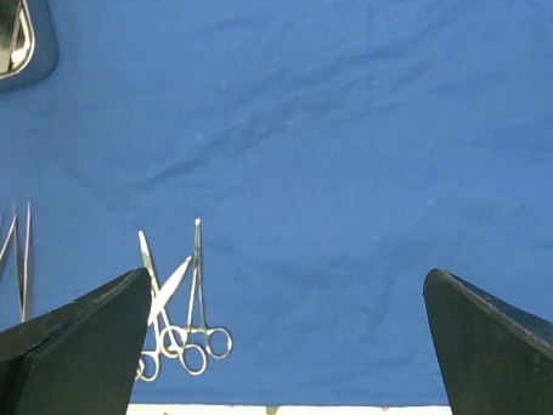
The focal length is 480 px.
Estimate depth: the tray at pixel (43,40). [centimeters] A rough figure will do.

44 centimetres

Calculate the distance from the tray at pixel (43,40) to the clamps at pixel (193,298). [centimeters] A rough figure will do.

27 centimetres

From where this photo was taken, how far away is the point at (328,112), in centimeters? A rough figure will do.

41 centimetres

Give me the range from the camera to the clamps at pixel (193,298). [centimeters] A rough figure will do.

44 centimetres

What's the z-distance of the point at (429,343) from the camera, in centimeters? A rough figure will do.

40 centimetres

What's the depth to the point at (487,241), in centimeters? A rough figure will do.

38 centimetres

